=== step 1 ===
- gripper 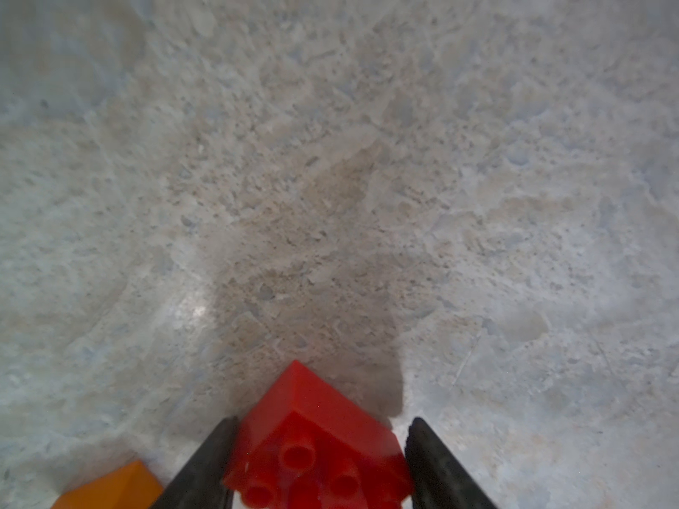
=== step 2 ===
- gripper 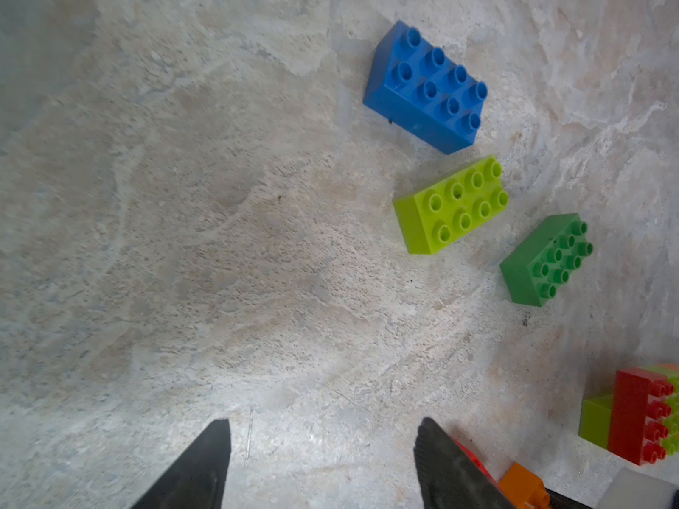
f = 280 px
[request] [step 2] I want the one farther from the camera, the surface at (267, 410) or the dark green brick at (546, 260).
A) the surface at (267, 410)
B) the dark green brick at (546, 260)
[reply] B)
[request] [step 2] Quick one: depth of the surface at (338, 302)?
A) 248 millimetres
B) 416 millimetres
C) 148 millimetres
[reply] C)
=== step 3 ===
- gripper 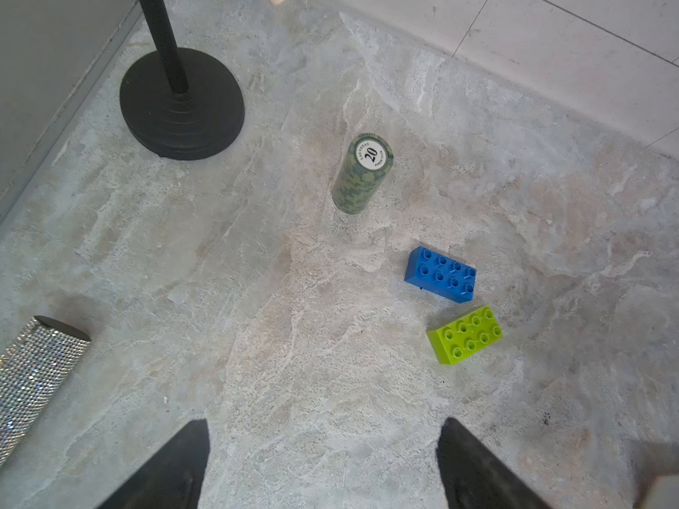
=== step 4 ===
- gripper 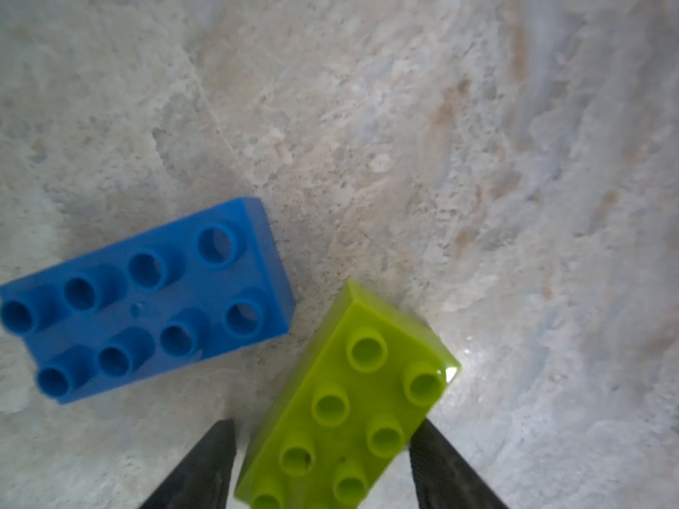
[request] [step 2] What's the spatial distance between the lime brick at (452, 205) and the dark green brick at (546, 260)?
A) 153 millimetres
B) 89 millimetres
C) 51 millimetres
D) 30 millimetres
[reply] B)
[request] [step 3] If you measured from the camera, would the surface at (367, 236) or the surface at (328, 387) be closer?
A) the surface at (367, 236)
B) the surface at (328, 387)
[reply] B)
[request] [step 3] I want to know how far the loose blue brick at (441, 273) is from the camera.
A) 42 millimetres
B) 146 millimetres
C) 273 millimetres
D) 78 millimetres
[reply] C)
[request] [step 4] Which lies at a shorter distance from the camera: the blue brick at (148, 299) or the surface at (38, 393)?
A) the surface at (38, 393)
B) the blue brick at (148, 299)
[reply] B)
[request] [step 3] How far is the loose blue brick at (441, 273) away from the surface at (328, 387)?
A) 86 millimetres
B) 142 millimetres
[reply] B)
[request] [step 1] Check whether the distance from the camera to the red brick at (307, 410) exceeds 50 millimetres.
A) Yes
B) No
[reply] A)
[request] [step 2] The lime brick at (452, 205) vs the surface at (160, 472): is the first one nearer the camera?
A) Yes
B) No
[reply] B)
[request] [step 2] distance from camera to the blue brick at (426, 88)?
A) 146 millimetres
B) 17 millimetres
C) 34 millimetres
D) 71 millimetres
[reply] A)
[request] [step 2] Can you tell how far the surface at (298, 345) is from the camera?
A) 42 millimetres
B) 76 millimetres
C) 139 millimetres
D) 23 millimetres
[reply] C)
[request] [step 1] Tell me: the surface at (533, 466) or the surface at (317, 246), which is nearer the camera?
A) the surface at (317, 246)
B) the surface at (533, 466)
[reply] A)
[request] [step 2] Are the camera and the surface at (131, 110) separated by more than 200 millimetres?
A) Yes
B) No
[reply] B)
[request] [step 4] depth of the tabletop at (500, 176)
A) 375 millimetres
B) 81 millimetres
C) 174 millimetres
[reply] B)
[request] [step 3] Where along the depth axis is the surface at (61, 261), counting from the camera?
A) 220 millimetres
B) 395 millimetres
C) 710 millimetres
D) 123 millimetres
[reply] A)
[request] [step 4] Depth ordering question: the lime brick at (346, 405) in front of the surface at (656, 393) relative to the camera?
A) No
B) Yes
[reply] B)
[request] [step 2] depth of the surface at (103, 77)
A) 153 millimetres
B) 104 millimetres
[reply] B)
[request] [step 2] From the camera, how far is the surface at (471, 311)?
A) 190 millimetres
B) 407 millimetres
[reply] A)
